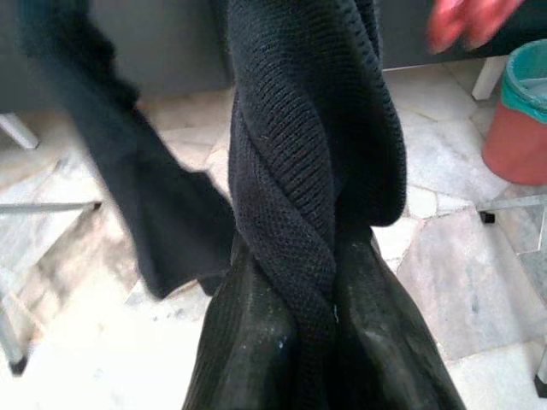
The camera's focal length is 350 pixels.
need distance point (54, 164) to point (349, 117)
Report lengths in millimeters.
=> About 1263 millimeters.
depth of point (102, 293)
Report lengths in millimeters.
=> About 828 millimeters.
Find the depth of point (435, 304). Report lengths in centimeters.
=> About 73.5 centimeters.
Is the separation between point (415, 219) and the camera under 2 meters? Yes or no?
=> Yes.
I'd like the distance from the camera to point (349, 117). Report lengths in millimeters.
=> About 69 millimeters.
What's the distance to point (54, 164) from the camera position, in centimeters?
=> About 109.7 centimeters.
